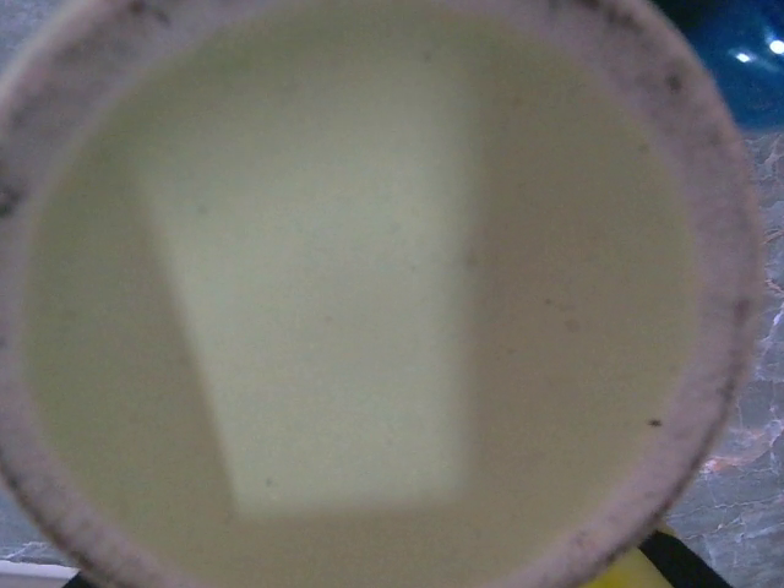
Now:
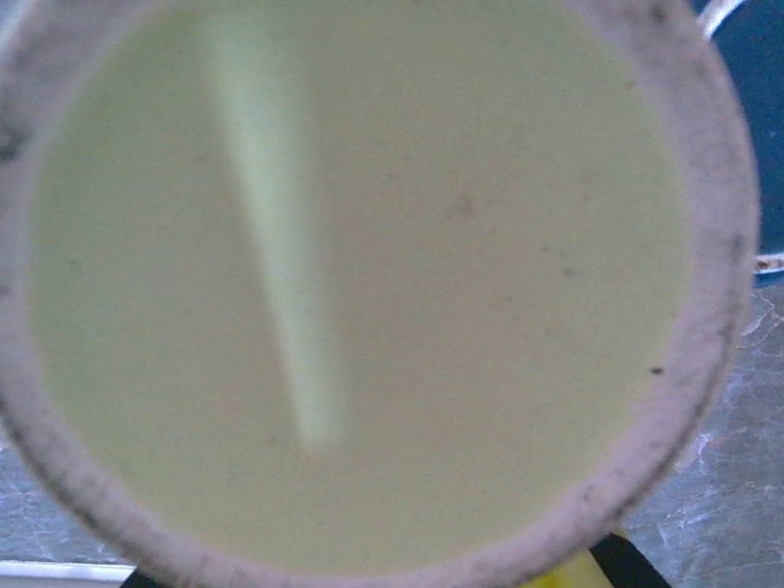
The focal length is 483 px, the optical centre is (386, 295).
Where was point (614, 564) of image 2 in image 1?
on the gripper
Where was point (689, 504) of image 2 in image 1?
[750, 512]
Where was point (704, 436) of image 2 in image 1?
[779, 422]
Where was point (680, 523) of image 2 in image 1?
[736, 537]
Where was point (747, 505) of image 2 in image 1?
out of view
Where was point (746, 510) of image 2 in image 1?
out of view
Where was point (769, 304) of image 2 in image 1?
out of view
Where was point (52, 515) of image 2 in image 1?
out of view
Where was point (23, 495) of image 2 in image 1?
out of view
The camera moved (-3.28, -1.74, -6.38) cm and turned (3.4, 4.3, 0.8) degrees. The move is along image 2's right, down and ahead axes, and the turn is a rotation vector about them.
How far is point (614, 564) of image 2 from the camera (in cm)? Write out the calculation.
In image 1: it moves with the camera, so can't triangulate
Depth by eye: about 5.4 cm
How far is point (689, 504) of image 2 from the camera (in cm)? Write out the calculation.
In image 1: (750, 512)
Lens distortion: small
Corrected for the turn = (750, 512) rotated by (-3.4, -4.3, -0.8) degrees = (708, 530)
Disparity in y = 530 - 504 = 26 px
Pixels from centre = 530 - 295 = 235 px
Depth = (focal length * move down - pixels from centre * move ahead) / disparity = (483 * (-1.74) - 235 * (-6.38)) / 26 = (-840.42 - (-1499.3)) / 26 = 658.88 / 26 = 25.3 cm
